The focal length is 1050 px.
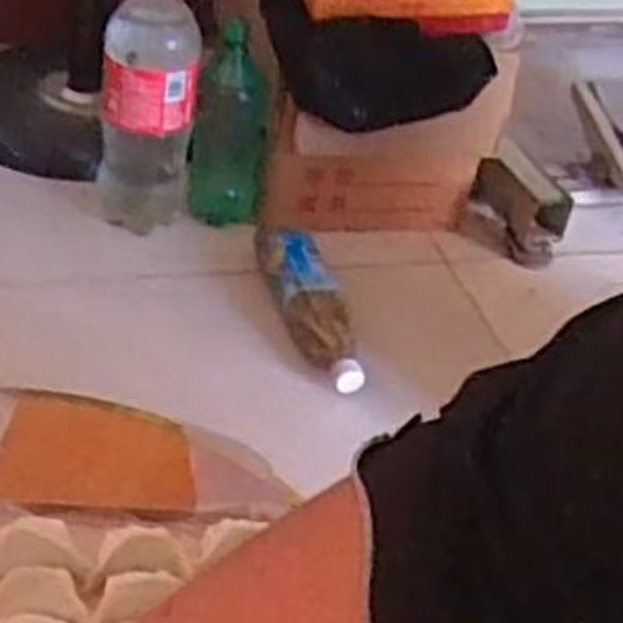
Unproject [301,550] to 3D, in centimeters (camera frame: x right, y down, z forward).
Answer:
(-0.4, 8.5, 38.6)

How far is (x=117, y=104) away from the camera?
3.638 ft

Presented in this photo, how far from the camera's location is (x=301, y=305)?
1091 millimetres

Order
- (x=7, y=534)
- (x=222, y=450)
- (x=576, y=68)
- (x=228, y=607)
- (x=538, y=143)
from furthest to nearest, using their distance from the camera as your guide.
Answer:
1. (x=576, y=68)
2. (x=538, y=143)
3. (x=222, y=450)
4. (x=7, y=534)
5. (x=228, y=607)

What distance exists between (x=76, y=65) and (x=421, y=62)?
0.593 metres

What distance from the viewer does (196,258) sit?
3.993 ft

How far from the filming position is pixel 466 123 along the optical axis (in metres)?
1.162

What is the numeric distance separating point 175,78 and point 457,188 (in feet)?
1.307

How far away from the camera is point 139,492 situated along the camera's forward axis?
67.0cm

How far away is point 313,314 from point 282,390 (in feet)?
0.278

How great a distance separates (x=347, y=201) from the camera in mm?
1280

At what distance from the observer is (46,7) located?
57.68 inches

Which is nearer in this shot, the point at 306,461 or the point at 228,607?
the point at 228,607

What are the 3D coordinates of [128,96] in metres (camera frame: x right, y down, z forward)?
(-0.195, -0.231, 1.107)

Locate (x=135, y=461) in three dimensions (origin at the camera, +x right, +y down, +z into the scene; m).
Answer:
(-0.116, 0.098, 0.692)

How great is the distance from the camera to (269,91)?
1165 mm

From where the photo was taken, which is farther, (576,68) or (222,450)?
(576,68)

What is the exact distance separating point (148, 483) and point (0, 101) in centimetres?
82.9

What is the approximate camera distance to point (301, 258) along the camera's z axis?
1.124 m

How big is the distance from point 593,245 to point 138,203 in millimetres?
583

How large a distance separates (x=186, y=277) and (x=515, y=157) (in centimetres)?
43.0

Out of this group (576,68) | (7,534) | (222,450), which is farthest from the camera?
(576,68)

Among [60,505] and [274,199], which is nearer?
[60,505]
